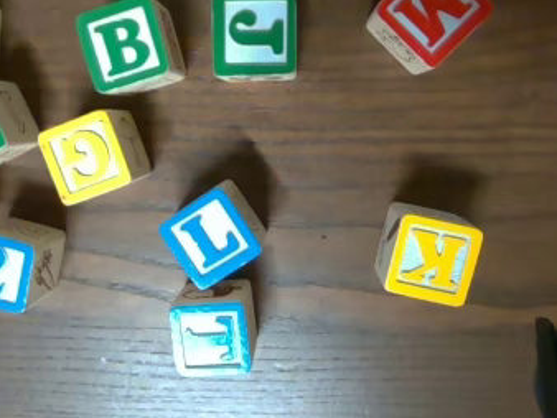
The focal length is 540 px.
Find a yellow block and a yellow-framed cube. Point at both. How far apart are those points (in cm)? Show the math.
Yellow block: at (439, 244), depth: about 19.5 cm
Yellow-framed cube: at (94, 152), depth: about 20.3 cm
Difference in the image plane: about 13.3 cm
Depth difference = 20.3 - 19.5 = 0.8 cm
Distance = sqrt(difference in the image plane^2 + depth difference^2) = sqrt(13.3^2 + 0.8^2) = 13.3 cm
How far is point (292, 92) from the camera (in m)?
0.223
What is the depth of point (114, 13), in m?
0.195
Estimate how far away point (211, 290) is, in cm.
22.1
